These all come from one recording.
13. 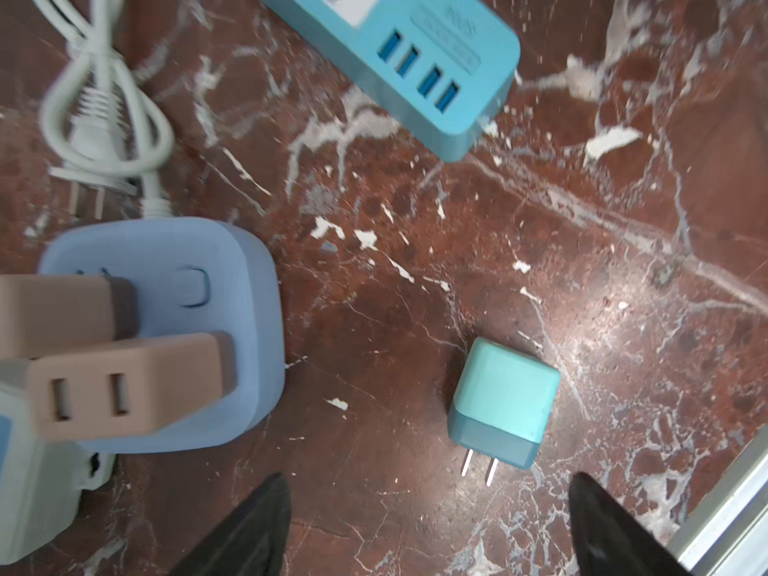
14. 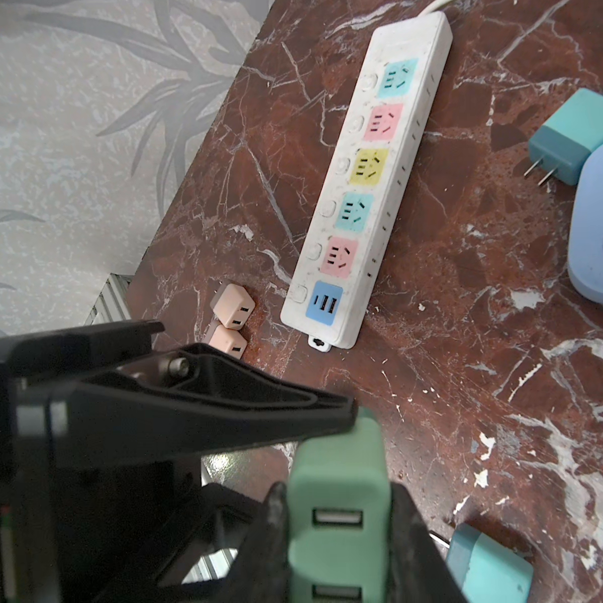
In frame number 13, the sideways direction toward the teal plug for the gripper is right.
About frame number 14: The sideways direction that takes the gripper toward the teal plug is right.
